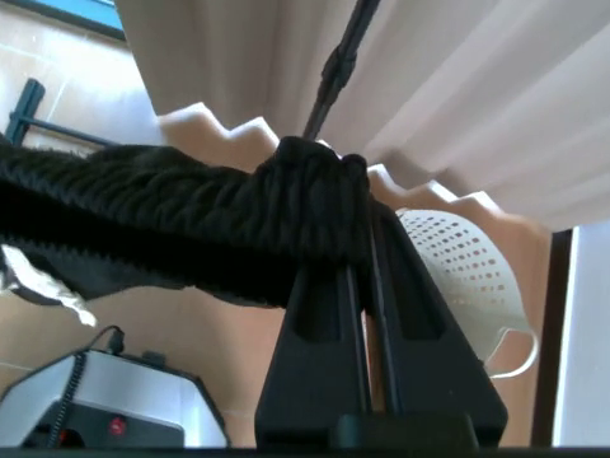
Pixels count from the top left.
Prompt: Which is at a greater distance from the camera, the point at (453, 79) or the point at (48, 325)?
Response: Between the point at (453, 79) and the point at (48, 325), the more distant from the lens is the point at (48, 325).

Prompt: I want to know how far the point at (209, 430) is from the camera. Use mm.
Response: The point at (209, 430) appears at a camera distance of 929 mm.

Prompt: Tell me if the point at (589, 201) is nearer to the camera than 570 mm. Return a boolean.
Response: False

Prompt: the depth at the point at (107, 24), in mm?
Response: The depth at the point at (107, 24) is 1258 mm.

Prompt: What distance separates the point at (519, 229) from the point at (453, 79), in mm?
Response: A string stretched from the point at (519, 229) to the point at (453, 79) would measure 822 mm.

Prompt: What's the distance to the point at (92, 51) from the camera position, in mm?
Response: The range from the camera to the point at (92, 51) is 1296 mm.

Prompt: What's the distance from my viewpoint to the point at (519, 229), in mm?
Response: The range from the camera to the point at (519, 229) is 1440 mm.

